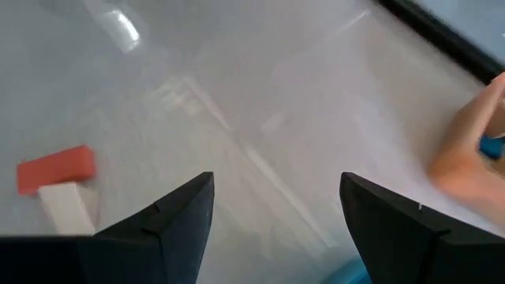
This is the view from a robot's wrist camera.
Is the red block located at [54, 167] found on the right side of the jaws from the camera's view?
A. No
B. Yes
A

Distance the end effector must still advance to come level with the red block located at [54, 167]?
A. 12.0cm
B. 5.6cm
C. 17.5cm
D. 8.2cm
A

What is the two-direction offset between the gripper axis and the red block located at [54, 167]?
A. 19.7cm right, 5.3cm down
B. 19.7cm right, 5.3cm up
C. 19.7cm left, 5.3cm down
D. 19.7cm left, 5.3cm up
C

